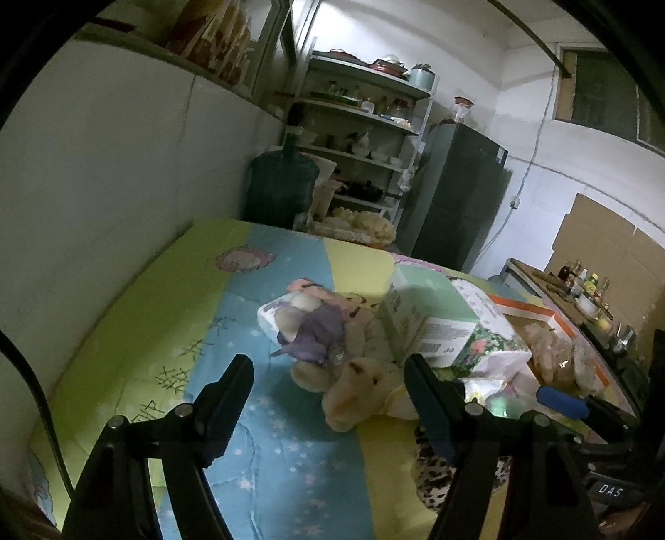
measured depth of the plush toy located at [353, 391] - 6.2 inches.
the mat located at [166, 315] camera distance - 8.4 inches.
estimated depth of the spot at [318, 337] - 6.4 inches.
